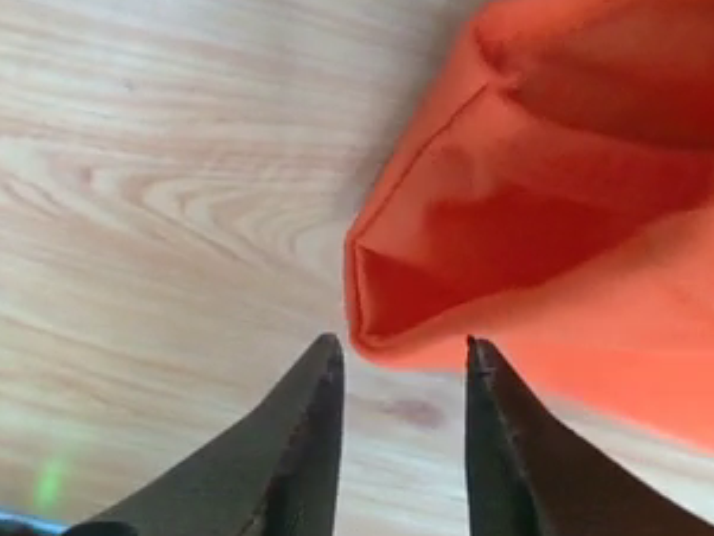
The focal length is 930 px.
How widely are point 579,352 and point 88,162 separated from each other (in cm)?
11.2

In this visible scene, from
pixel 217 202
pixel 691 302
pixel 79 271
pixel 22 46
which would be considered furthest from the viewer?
pixel 79 271

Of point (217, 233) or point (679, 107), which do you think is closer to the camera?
point (679, 107)

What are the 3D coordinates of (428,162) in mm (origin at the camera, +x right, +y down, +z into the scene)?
(13, -20, 170)

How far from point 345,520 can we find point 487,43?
0.618ft

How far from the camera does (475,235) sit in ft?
0.57

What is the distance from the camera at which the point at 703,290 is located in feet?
0.47

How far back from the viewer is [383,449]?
0.867ft

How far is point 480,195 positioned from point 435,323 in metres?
0.03

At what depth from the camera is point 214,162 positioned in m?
0.19

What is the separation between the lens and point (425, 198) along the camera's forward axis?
175 millimetres

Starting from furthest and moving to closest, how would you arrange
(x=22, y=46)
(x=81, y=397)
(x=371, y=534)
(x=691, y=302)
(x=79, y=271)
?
1. (x=371, y=534)
2. (x=81, y=397)
3. (x=79, y=271)
4. (x=22, y=46)
5. (x=691, y=302)

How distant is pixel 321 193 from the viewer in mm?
193

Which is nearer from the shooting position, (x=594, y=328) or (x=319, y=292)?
(x=594, y=328)

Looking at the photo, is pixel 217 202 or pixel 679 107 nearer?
pixel 679 107

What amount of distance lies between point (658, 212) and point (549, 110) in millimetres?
27

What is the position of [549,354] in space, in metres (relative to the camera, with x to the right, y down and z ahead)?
(0.043, 0.019, 0.203)

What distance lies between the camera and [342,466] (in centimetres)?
27.3

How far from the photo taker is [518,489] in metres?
0.09

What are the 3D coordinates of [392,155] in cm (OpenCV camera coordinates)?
(0.7, -2.2, 18.2)

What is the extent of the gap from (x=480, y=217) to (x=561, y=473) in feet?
0.28

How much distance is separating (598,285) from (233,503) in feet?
0.28

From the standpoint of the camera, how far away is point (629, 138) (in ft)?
0.53
